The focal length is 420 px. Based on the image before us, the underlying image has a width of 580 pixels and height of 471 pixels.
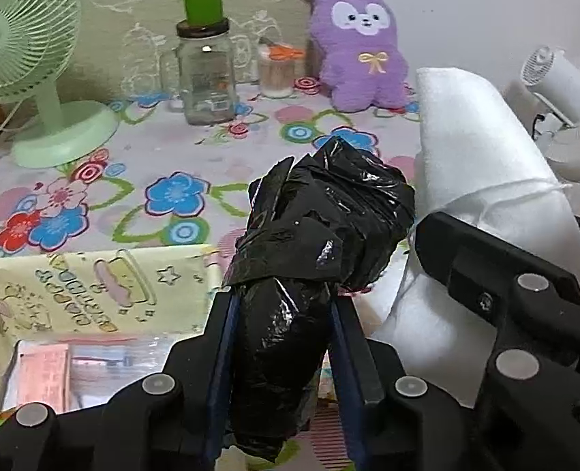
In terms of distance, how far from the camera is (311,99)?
2.043ft

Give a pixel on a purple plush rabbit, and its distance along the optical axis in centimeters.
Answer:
(358, 43), 55.5 centimeters

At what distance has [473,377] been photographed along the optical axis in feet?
0.363

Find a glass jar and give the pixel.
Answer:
(208, 78)

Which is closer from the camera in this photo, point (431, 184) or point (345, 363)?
point (345, 363)

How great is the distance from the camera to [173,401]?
0.076 metres

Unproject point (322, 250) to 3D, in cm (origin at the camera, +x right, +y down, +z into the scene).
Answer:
(0.9, 0.4, 11.4)

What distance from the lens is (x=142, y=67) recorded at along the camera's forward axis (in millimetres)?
622

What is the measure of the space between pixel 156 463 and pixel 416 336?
8.5 centimetres

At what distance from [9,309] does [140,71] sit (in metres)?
0.492

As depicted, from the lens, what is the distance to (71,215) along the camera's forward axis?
42.6 centimetres

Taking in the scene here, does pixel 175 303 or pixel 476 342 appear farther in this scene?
pixel 175 303

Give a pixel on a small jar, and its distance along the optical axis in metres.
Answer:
(278, 67), 0.594 metres

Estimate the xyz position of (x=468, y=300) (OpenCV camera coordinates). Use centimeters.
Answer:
(4.3, 1.6, 9.3)

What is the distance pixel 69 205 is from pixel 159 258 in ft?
0.858

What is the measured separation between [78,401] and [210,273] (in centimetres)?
14.2

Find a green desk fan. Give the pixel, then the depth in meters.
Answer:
(1, 26), 0.325 meters

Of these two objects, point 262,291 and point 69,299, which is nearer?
point 262,291

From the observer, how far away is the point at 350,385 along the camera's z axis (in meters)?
0.082

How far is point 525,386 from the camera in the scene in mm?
51

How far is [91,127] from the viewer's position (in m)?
0.537
